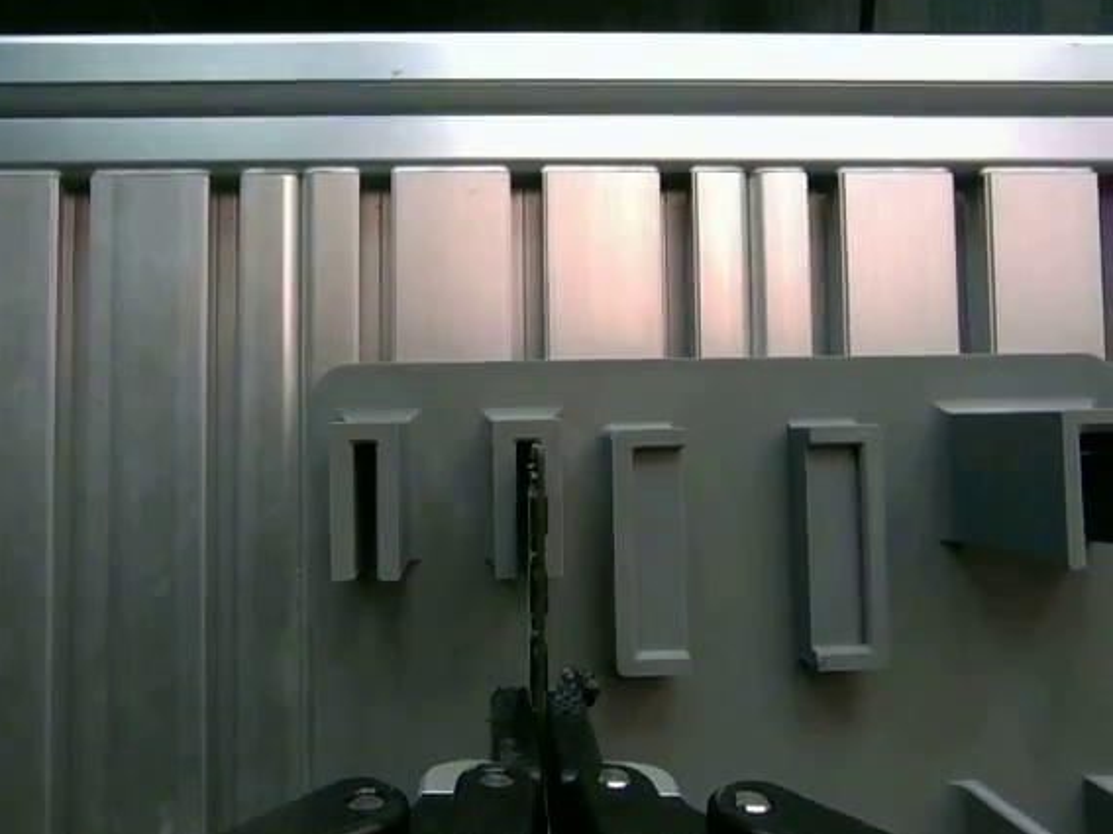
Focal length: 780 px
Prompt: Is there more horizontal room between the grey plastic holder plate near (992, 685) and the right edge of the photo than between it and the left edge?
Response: no

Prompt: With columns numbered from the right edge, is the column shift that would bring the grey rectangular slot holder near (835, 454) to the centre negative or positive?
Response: positive

